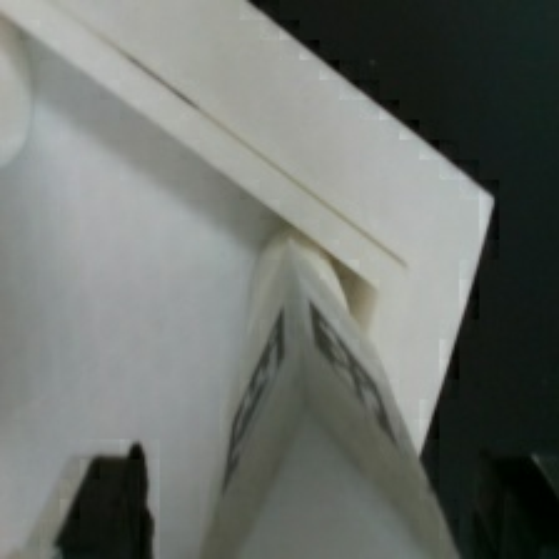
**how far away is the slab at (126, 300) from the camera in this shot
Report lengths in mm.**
~148 mm

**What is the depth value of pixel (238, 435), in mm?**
~79 mm

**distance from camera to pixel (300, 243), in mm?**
~125 mm

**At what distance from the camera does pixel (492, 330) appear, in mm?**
~158 mm

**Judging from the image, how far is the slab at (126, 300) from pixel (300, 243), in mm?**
~69 mm

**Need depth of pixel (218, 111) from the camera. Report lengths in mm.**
~113 mm

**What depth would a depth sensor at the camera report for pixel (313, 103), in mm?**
~114 mm

